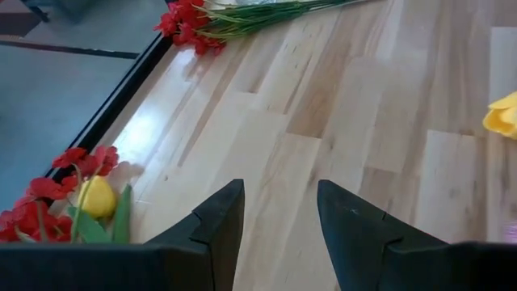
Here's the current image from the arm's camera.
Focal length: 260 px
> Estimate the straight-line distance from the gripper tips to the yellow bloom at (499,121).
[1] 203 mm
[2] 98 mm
[1]
